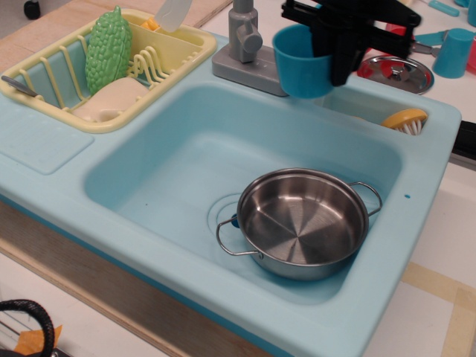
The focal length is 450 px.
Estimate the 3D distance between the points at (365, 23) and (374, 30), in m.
0.01
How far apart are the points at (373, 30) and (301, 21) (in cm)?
5.5
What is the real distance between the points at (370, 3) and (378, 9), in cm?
0.9
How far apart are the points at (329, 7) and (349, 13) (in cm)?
1.4
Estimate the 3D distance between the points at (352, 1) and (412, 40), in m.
0.05
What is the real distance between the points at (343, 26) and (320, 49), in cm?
2.3
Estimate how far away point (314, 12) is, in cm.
33.1
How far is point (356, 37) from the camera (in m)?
0.31
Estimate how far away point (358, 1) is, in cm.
29.1
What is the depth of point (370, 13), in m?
0.29
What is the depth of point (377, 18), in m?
0.29
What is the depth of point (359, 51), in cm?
31.6
